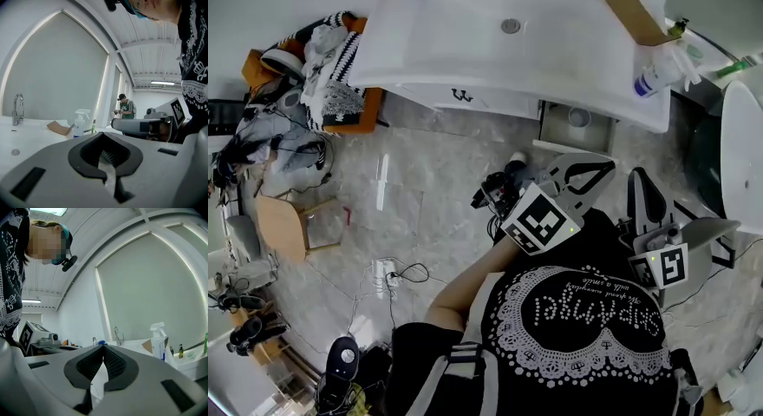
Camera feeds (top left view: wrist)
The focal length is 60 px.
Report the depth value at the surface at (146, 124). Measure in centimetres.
9.2 centimetres

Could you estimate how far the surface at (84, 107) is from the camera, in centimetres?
110.7 centimetres

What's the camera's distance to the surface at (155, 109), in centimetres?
15.4 centimetres

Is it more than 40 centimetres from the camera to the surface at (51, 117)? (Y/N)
Y

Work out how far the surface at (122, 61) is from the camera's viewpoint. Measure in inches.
82.1 inches

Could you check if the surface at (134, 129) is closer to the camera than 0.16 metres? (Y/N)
Y

